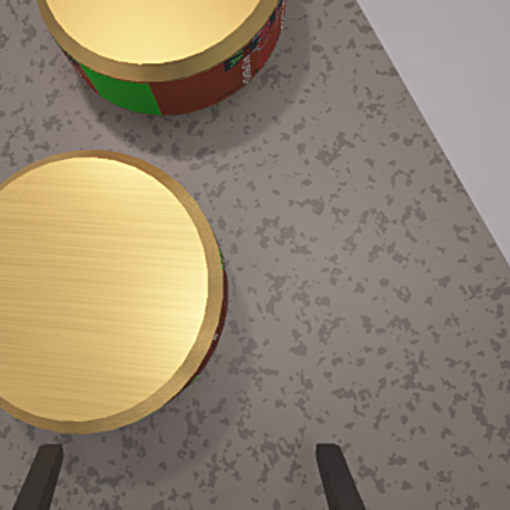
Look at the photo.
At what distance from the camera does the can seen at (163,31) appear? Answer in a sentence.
I'd say 170 millimeters.
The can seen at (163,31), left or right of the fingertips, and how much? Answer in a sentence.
It's 8 millimeters left.
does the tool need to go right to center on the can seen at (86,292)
no
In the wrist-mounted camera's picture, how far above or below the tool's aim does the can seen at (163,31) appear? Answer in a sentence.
You need 109 millimeters up.
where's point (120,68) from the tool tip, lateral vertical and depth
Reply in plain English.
22 millimeters left, 98 millimeters up and 58 millimeters forward to reach point (120,68).
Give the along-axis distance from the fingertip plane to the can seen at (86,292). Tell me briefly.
21 millimeters forward.
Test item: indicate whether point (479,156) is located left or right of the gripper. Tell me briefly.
Point (479,156)? right.
